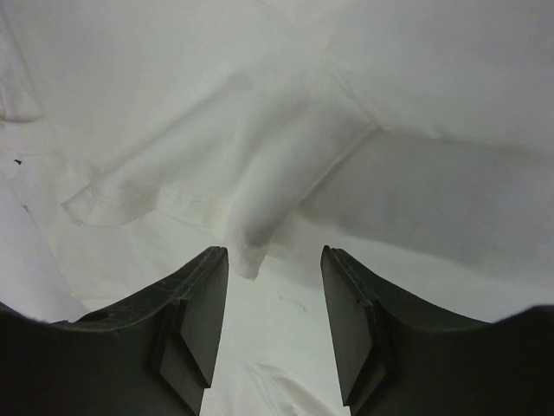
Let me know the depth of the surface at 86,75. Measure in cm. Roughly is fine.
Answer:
About 18 centimetres
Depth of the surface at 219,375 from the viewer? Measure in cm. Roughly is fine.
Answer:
About 28 centimetres
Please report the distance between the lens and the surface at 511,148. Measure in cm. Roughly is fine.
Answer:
About 12 centimetres
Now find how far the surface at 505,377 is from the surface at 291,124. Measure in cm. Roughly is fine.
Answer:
About 12 centimetres
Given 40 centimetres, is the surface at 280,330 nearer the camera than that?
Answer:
Yes
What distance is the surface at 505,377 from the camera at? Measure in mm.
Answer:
About 36 millimetres
